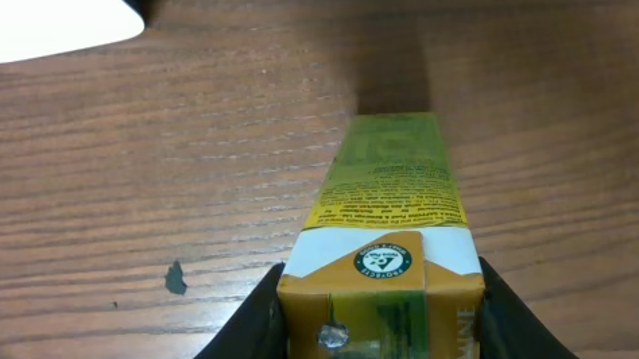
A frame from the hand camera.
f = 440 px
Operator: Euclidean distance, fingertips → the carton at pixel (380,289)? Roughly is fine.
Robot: 3 centimetres
